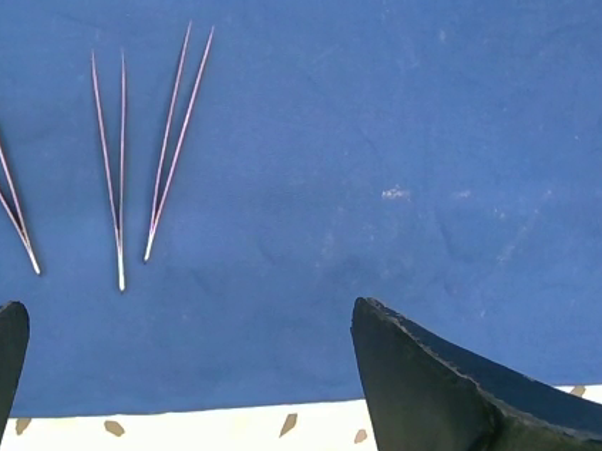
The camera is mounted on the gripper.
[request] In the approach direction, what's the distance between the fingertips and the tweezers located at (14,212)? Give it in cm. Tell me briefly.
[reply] About 11.9 cm along the axis.
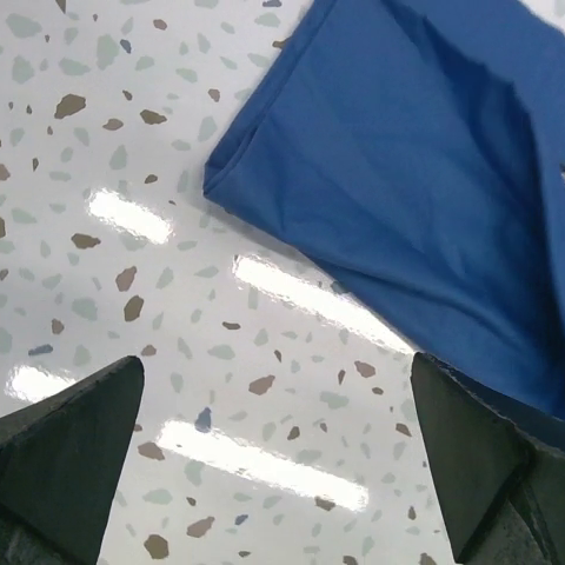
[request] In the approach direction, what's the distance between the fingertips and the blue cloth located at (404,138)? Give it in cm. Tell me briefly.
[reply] About 28.2 cm along the axis.
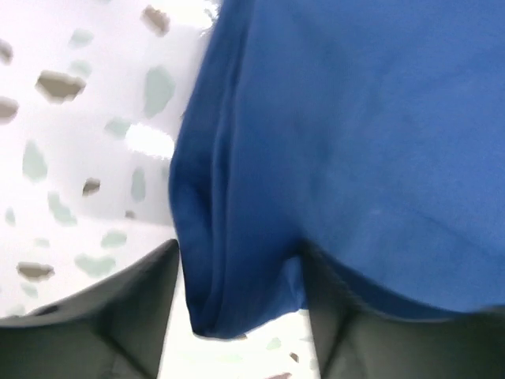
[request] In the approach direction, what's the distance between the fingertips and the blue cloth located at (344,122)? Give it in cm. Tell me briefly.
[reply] About 3.0 cm along the axis.
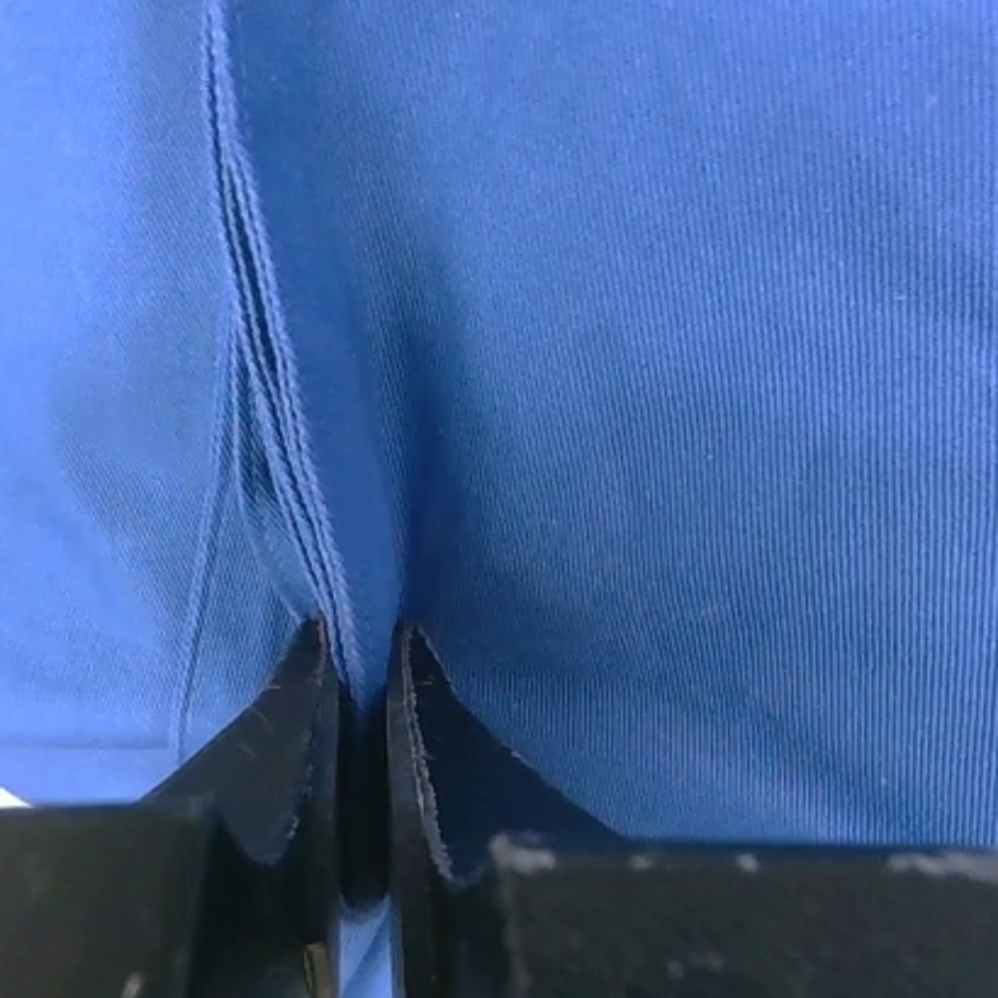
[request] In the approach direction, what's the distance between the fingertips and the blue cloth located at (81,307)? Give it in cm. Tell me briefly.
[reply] About 4.3 cm along the axis.
